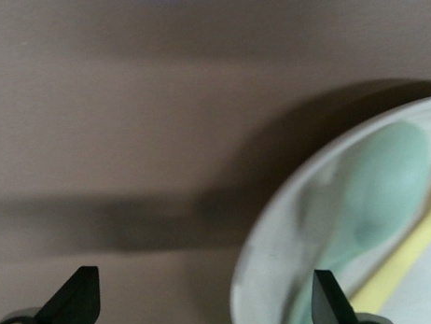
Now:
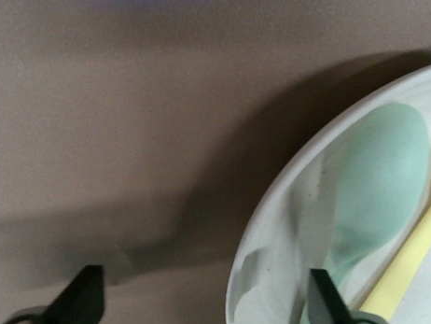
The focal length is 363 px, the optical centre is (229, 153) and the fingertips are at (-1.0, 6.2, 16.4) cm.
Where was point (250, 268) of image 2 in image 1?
[256, 255]
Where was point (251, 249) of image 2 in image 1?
[258, 239]
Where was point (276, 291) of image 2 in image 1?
[276, 276]
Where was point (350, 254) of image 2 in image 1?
[347, 250]
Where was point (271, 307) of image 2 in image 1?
[270, 291]
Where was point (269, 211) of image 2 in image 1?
[279, 205]
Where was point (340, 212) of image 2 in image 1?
[343, 212]
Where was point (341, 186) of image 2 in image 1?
[349, 189]
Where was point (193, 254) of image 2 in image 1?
[207, 235]
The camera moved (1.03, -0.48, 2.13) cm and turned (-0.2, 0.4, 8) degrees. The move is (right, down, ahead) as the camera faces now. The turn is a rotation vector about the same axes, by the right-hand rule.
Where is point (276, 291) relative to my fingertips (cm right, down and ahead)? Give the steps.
In image 1: (276, 276)
Lens distortion: small
Corrected for the turn = (276, 276) rotated by (0.2, -0.4, -8) degrees = (290, 267)
Parallax in y = 267 - 291 = -24 px
Pixels from centre = 267 - 153 = 114 px
Depth = (focal length * move down - pixels from centre * move ahead) / parallax = (363 * (-0.48) - 114 * 2.13) / (-24) = (-174.24 - 242.82) / (-24) = -417.06 / (-24) = 17.4 cm
Right of the camera = (x - centre x) * depth / focal length = (276 - 229) * 17.4 / 363 = 2.3 cm
Down from the camera = (y - centre y) * depth / focal length = (291 - 153) * 17.4 / 363 = 6.6 cm
Offset = (right, down, depth) - fingertips = (2.3, 6.6, 17.4) - (-1.0, 6.2, 16.4) = (3.3, 0.4, 1.0) cm
Would the fingertips close on that exact spot? maybe
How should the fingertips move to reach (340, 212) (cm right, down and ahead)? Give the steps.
In image 1: (343, 212)
Lens distortion: small
Corrected for the turn = (343, 212) rotated by (0.2, -0.4, -8) degrees = (347, 194)
Parallax in y = 194 - 212 = -18 px
Pixels from centre = 194 - 153 = 41 px
Depth = (focal length * move down - pixels from centre * move ahead) / parallax = (363 * (-0.48) - 41 * 2.13) / (-18) = (-174.24 - 87.33) / (-18) = -261.57 / (-18) = 14.5 cm
Right of the camera = (x - centre x) * depth / focal length = (340 - 229) * 14.5 / 363 = 4.4 cm
Down from the camera = (y - centre y) * depth / focal length = (212 - 153) * 14.5 / 363 = 2.4 cm
Offset = (right, down, depth) - fingertips = (4.4, 2.4, 14.5) - (-1.0, 6.2, 16.4) = (5.4, -3.8, -1.9) cm
Would the fingertips close on that exact spot? no
